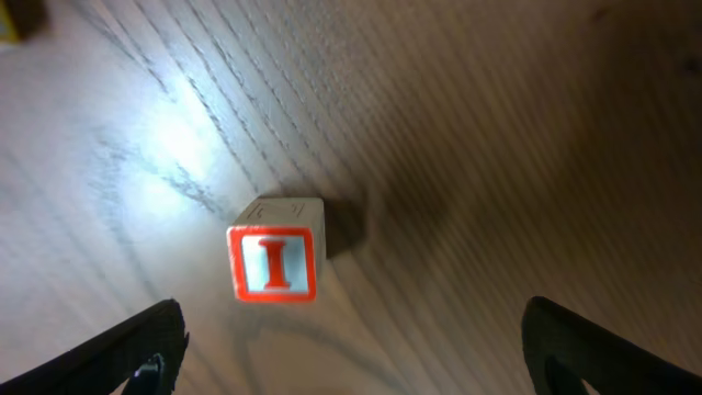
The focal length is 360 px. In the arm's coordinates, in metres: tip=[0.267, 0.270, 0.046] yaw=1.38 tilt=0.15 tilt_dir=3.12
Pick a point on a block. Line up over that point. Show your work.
Block: at (276, 241)
Spot straight below the gripper: (351, 239)
Offset right in the picture ≈ -0.025 m
Offset up in the picture ≈ 0.012 m
Picture right, in the arm's axes = (cos(yaw), sin(yaw)) = (cos(1.38), sin(1.38)) = (0.190, 0.982)
Picture up, in the arm's axes = (-sin(yaw), cos(yaw)) = (-0.982, 0.190)
Move = offset right · picture right + offset up · picture up = -0.025 · (0.190, 0.982) + 0.012 · (-0.982, 0.190) = (-0.017, -0.022) m
Goal = tip + move = (0.267, 0.270) + (-0.017, -0.022) = (0.250, 0.248) m
Length of the move = √((-0.017)² + (-0.022)²) = 0.028 m
Lined up before moving (within 0.02 m)? 0.028 ≥ 0.02, so no
